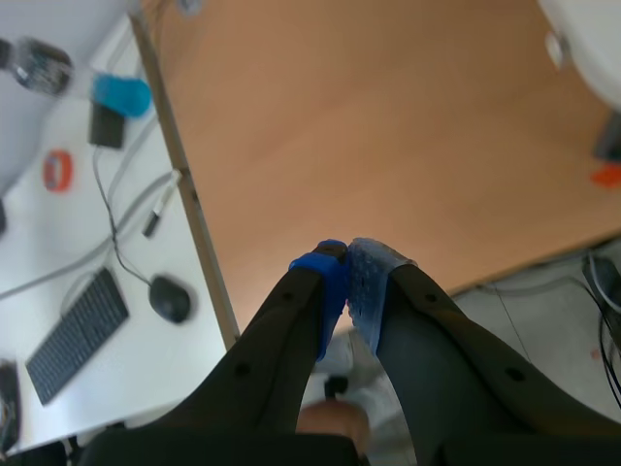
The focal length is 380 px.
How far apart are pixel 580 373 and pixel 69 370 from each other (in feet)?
3.818

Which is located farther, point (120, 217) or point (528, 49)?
point (120, 217)

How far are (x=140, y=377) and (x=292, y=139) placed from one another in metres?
0.496

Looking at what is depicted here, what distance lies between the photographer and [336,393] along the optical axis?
3.991ft

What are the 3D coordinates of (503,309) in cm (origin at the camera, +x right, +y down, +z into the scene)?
(50.2, 18.2, 100.6)

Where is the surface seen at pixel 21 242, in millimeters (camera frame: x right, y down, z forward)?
(-715, 4, 925)

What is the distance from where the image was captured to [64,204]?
2.667ft

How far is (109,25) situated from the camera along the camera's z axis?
0.729 m

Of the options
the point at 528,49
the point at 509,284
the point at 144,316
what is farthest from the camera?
the point at 509,284

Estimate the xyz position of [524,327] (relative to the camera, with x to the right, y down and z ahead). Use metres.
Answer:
(0.546, 0.226, 0.981)

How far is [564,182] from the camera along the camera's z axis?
0.356 metres

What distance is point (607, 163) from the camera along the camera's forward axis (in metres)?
0.339

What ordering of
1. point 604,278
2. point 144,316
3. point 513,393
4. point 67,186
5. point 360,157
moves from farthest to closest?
1. point 604,278
2. point 67,186
3. point 144,316
4. point 360,157
5. point 513,393

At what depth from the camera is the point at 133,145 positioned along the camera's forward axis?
0.679 m

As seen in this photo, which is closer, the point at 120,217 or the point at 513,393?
the point at 513,393

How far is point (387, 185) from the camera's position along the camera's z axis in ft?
1.451

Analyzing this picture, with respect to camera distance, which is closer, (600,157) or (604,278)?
(600,157)

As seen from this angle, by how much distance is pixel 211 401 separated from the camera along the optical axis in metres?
0.063

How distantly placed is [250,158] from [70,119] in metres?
0.516

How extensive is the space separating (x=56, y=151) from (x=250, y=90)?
0.537 meters

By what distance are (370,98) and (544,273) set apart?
76.3cm

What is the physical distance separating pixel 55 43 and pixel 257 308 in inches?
25.87

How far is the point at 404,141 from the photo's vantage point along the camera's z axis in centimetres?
43.3
